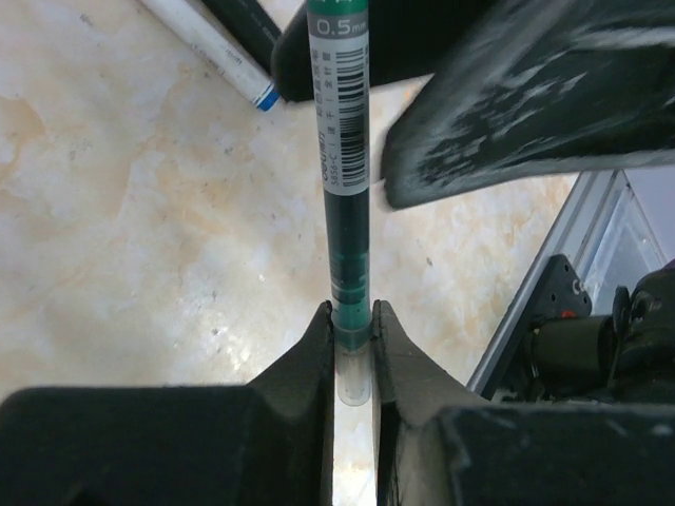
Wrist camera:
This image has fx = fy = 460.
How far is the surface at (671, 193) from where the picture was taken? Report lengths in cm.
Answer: About 52.7 centimeters from the camera.
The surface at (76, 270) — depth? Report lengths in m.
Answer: Around 0.193 meters.
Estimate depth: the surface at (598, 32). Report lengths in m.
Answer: Estimated at 0.067 meters.
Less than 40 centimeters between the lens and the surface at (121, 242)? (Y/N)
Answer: Y
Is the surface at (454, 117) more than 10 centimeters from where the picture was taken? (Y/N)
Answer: N
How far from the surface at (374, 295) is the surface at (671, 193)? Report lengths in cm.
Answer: 46.0 centimeters
